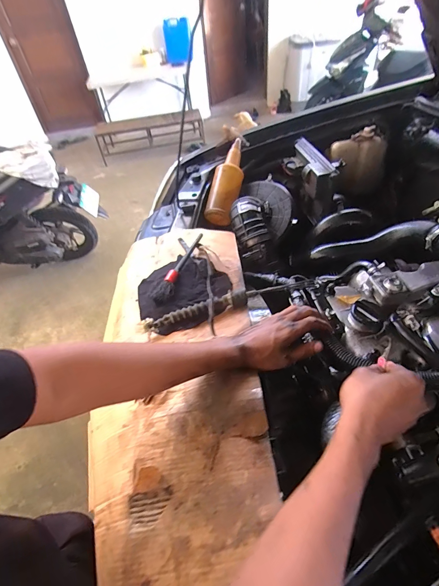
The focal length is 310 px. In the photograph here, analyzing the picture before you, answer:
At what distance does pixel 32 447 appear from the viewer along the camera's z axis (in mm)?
1486

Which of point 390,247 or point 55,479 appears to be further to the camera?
point 55,479

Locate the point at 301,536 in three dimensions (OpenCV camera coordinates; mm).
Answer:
(76, 224, 290)

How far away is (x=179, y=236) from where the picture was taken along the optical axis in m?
0.811

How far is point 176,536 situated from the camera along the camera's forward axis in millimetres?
387

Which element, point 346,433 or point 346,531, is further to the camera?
point 346,433

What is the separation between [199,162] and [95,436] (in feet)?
2.723

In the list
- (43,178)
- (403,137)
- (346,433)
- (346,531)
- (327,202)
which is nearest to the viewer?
(346,531)

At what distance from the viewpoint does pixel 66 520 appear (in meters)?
0.539

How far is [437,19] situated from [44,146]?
181.0 cm

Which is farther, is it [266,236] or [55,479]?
[55,479]

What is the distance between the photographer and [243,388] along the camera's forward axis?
47.3 cm

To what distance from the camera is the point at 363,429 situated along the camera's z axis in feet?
1.114

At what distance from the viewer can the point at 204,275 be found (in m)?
0.663

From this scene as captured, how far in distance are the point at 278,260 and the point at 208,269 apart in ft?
0.731

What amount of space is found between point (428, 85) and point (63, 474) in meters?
2.083

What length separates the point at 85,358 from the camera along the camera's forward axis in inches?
13.69

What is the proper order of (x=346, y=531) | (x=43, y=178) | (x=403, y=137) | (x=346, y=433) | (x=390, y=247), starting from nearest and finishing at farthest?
(x=346, y=531), (x=346, y=433), (x=390, y=247), (x=403, y=137), (x=43, y=178)

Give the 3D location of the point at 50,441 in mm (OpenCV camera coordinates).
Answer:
(-796, 697, 1481)

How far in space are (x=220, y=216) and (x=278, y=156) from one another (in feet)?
1.076

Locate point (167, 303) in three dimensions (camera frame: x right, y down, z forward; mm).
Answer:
(-108, 21, 658)

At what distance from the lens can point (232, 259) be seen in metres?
0.701

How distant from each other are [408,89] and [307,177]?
0.548 metres
